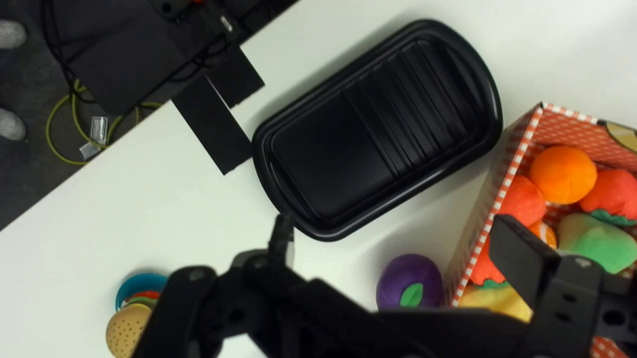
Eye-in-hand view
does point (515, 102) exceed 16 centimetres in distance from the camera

Yep

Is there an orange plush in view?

Yep

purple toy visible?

Yep

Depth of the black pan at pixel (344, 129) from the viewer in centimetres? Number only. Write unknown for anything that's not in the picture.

41.1

